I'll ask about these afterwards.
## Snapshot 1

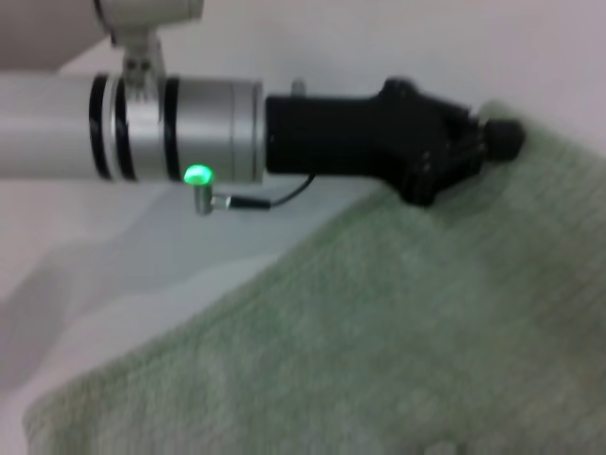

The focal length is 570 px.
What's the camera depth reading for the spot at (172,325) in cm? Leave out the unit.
35.3
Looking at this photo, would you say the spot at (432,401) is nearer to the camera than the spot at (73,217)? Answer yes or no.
yes
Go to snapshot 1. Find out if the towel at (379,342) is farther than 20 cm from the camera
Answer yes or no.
yes
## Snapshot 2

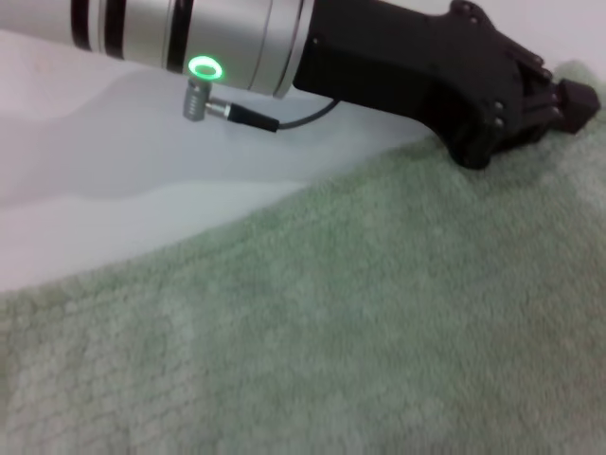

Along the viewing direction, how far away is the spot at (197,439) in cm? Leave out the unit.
23.1
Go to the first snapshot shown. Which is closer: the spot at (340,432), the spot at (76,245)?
spot at (340,432)
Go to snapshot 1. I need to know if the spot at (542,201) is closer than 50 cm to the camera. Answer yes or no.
yes
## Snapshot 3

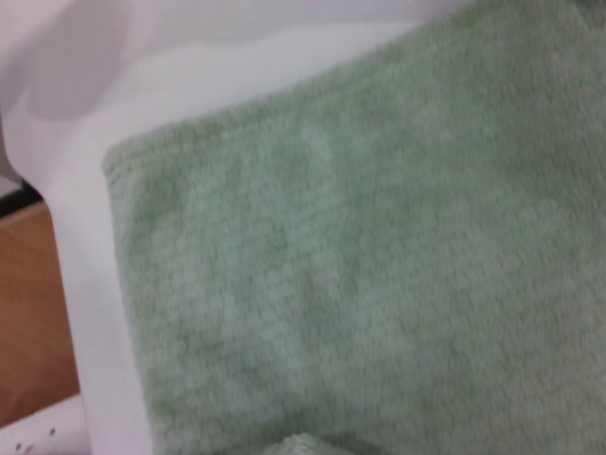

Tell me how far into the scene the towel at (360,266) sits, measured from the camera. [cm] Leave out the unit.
27.3
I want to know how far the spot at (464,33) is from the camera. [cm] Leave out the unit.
29.8
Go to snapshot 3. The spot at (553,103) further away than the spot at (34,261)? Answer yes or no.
no
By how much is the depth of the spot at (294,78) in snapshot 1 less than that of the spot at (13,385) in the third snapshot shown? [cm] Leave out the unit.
67.0
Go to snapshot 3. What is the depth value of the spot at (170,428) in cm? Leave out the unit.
26.9
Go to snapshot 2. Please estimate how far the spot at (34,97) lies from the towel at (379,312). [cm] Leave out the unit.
25.0
